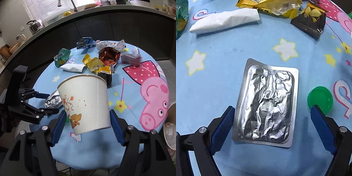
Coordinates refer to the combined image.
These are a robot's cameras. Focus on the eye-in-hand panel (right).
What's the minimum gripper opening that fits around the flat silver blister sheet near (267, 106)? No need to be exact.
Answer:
Around 7 centimetres.
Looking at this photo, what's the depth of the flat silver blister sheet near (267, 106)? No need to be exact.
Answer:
Around 12 centimetres.
